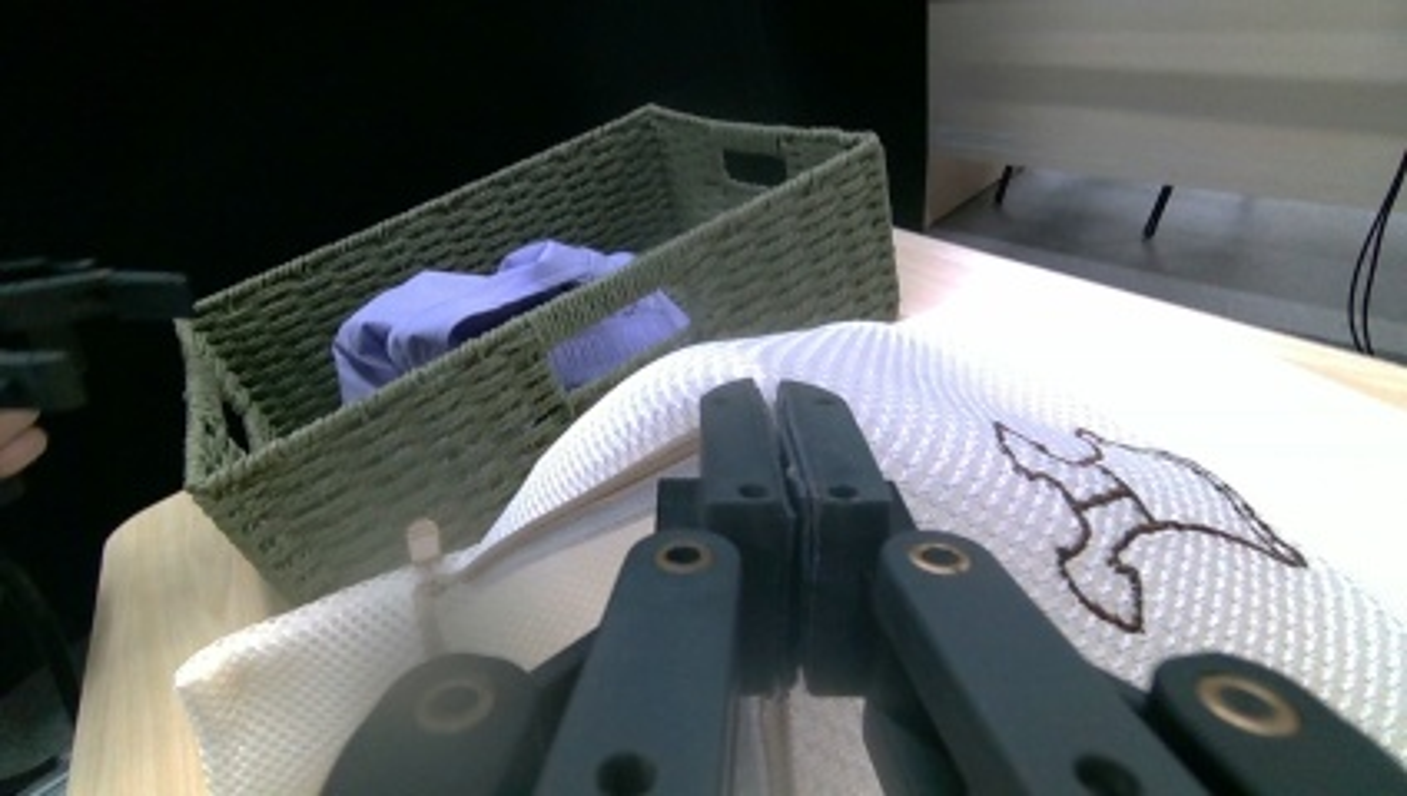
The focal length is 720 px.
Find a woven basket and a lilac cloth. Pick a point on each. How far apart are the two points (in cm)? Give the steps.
Woven basket: at (313, 472), depth: about 29.9 cm
Lilac cloth: at (436, 310), depth: about 38.8 cm
Offset in the image plane: about 8.0 cm
Depth offset = 38.8 - 29.9 = 8.9 cm
Total distance = sqrt(offset in the image plane^2 + depth offset^2) = sqrt(8.0^2 + 8.9^2) = 12.0 cm
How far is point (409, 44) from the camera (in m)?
0.86
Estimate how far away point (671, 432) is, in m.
0.14
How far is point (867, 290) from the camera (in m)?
0.44
